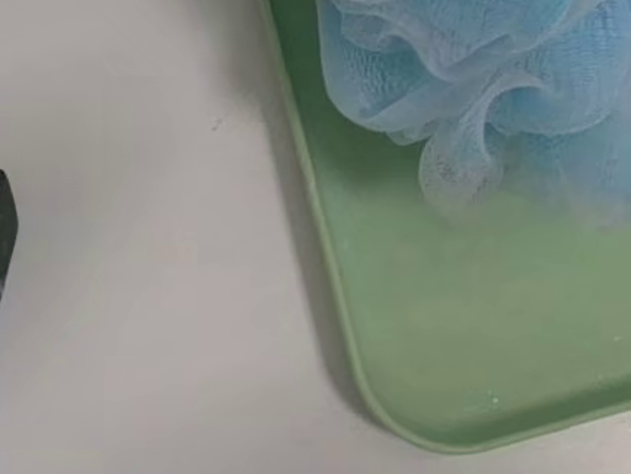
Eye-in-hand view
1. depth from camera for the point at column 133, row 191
around 297 millimeters
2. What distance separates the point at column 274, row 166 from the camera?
around 303 millimeters
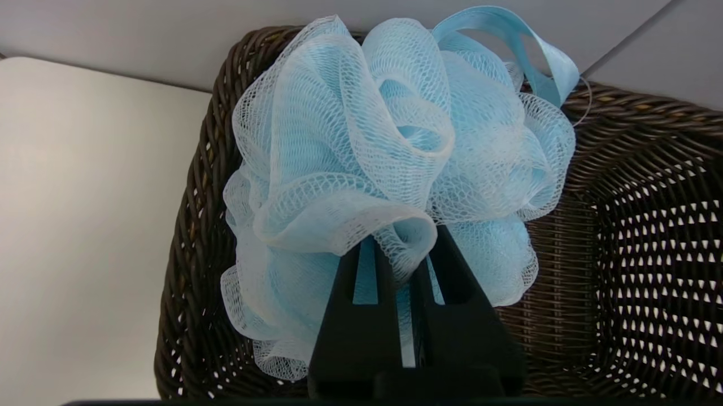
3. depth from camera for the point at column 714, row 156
around 210 millimeters
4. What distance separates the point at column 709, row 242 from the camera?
around 209 millimeters
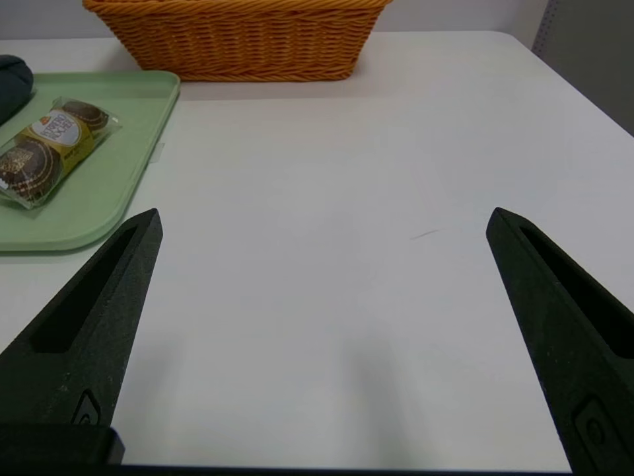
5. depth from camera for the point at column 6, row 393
around 61 millimeters
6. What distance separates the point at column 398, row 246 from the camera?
around 267 millimeters
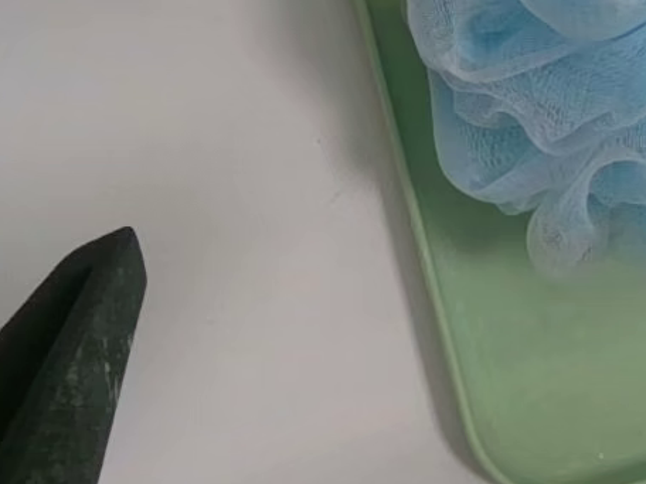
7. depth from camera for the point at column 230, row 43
around 319 millimeters
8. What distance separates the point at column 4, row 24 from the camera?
around 319 millimeters
